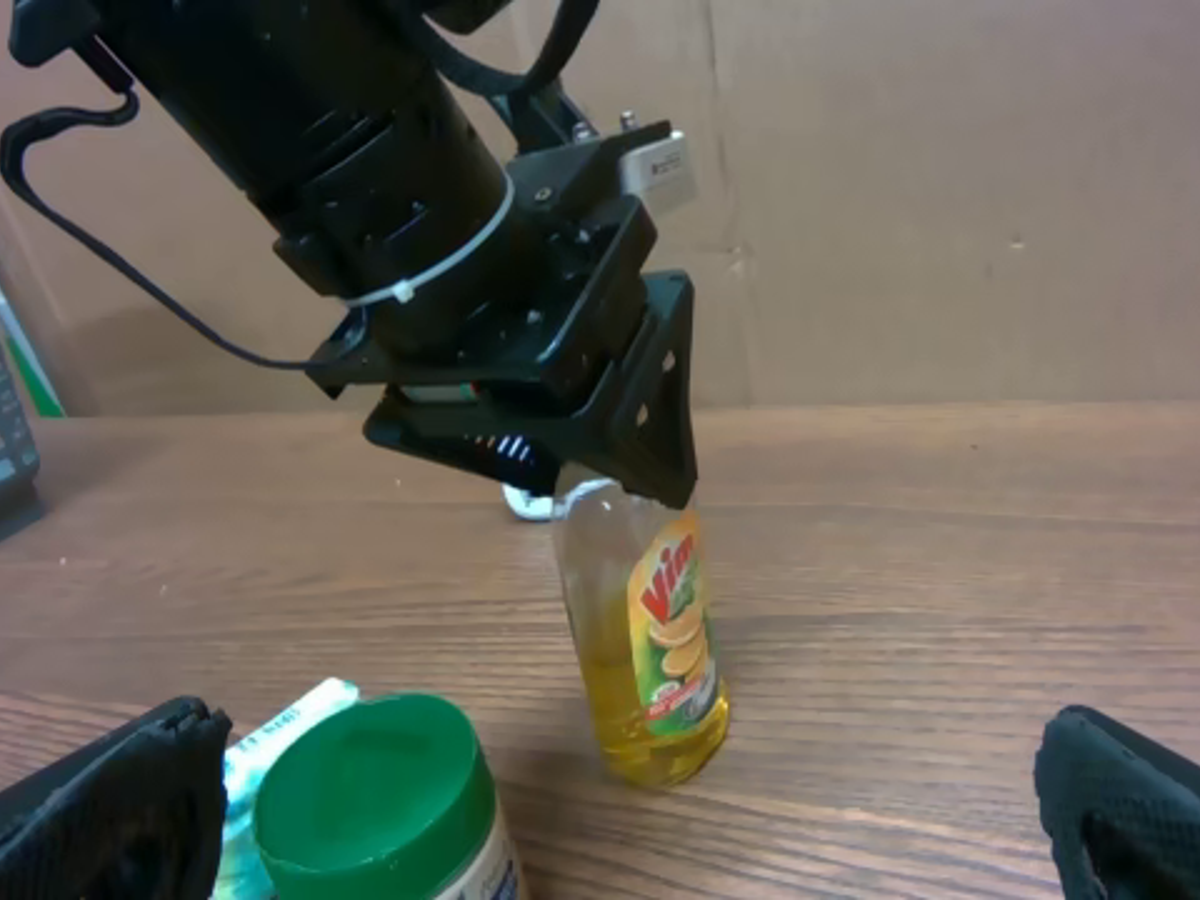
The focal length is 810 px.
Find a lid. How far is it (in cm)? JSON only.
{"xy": [373, 808], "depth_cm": 22.5}
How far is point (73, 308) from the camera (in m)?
0.91
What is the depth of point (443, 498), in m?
0.58
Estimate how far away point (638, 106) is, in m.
0.58
